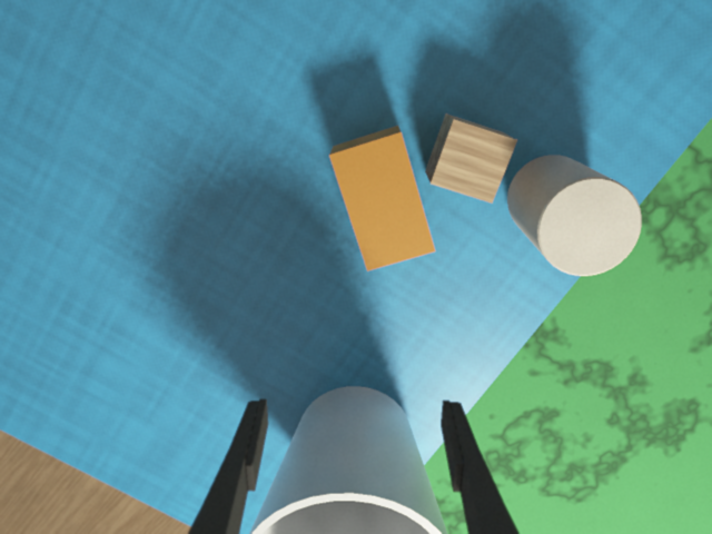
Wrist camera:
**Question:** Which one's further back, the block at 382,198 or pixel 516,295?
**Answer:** Pixel 516,295

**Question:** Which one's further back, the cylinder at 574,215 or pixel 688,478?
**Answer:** Pixel 688,478

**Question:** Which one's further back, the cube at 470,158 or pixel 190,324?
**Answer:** Pixel 190,324

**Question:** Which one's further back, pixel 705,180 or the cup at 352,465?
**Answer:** Pixel 705,180

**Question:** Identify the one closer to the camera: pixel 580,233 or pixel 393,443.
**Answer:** Pixel 580,233

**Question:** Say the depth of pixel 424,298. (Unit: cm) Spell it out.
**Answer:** Twenty-eight centimetres

